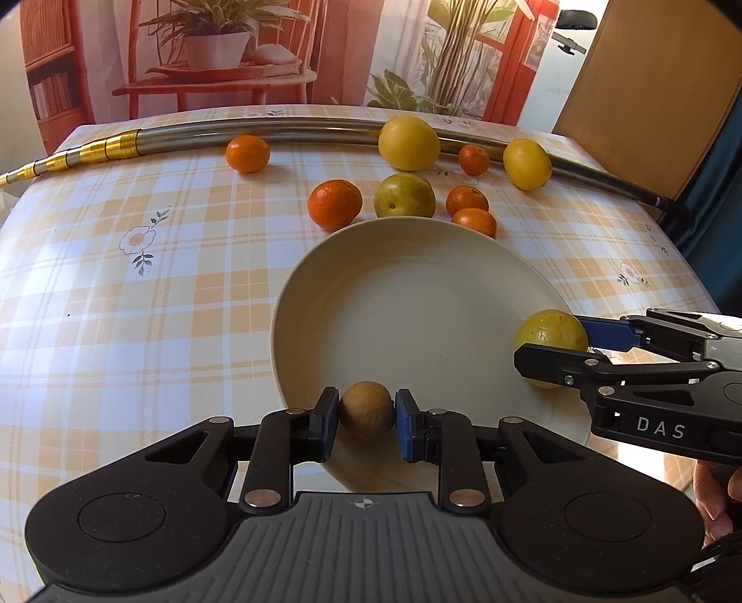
Question: Please identify which of the greenish-yellow round fruit at pixel column 408, row 143 and the small round brown fruit at pixel column 367, row 407 is nearest the camera.
Answer: small round brown fruit

Question: Would you mind estimating how wide the small round brown fruit at pixel column 367, row 407 is? Use mm.
Answer: 24

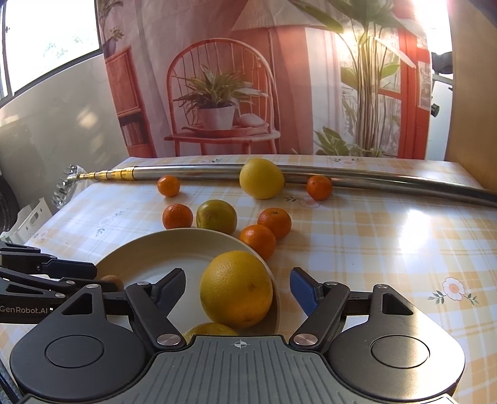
Question: Please identify which of the yellow-green fruit at pixel column 261, row 178 and the large yellow citrus at pixel column 235, row 282 is nearest the camera.
Answer: large yellow citrus

Question: Would you mind estimating how wide the yellow-green fruit at pixel column 261, row 178 is? Use mm.
Answer: 60

